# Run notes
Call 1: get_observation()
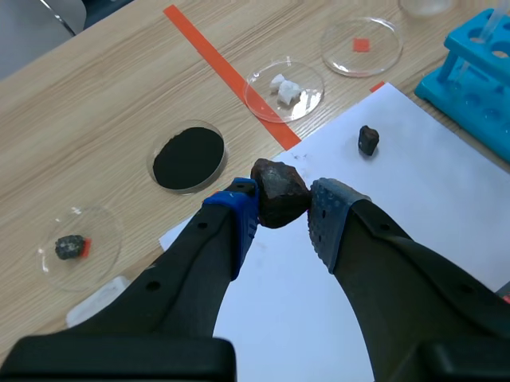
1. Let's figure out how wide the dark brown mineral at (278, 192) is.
21 millimetres
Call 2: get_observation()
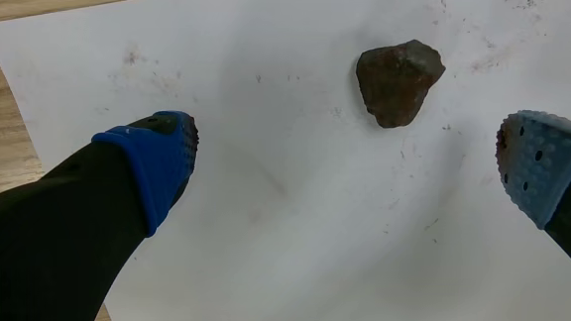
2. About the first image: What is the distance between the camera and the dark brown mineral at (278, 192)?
136 millimetres
